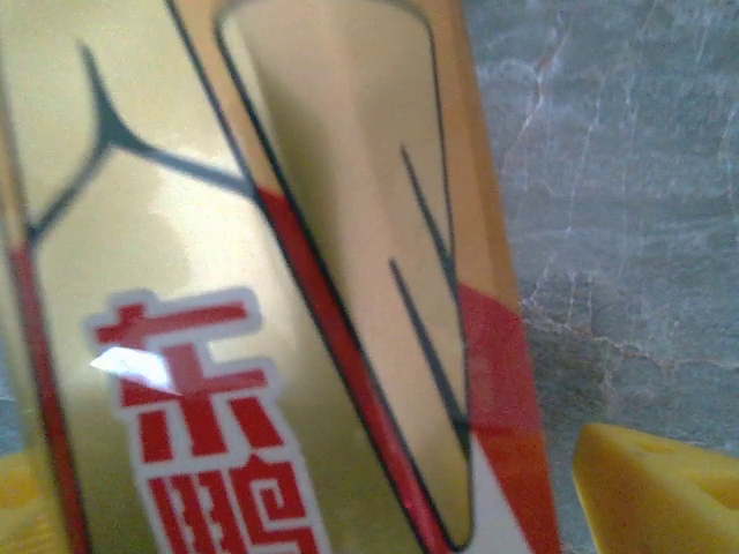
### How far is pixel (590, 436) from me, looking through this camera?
8.5 cm.

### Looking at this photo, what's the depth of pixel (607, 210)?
9.5 cm.

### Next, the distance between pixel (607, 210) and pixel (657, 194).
1.0 cm.

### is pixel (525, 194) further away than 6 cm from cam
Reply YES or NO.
YES.

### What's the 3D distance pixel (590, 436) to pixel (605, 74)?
7.1 cm.

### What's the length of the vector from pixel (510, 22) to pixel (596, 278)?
5.6 cm.

